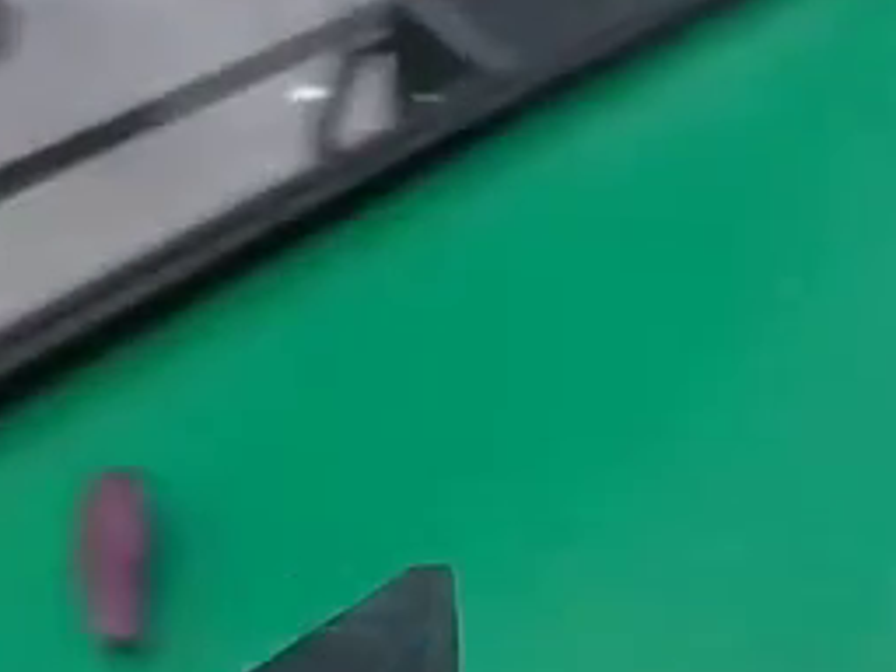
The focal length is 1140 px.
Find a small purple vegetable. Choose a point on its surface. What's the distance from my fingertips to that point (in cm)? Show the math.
Where the fingertips would meet: pixel (692, 633), depth ≈ 11.0 cm
Small purple vegetable: pixel (113, 512), depth ≈ 34.2 cm
Ahead = object depth - fingertip depth = 34.2 - 11.0 = 23.2 cm
Right of the fingertips ≈ -15.3 cm
Down from the fingertips ≈ 0.5 cm
Total distance = √(ahead² + right² + down²) = √(23.2² + (-15.3)² + 0.5²) = 27.8 cm
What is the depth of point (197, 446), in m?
0.39
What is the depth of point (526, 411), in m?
0.41
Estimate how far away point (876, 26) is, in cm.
59.4
